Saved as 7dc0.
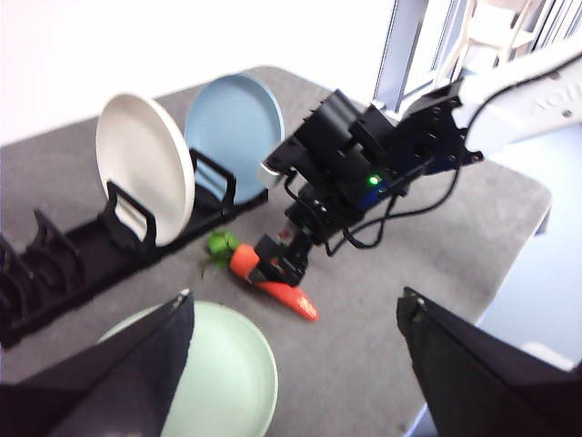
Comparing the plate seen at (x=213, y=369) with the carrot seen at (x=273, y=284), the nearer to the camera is the plate.
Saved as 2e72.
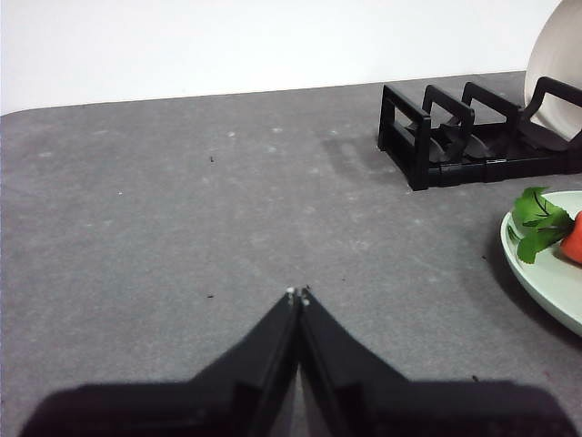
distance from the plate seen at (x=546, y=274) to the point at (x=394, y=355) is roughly 0.14 m
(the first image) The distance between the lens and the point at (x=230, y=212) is 0.64 m.
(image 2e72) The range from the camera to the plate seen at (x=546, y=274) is 0.31 m.
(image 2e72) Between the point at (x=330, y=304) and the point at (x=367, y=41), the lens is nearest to the point at (x=330, y=304).
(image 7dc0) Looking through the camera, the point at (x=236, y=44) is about 1.04 m away.
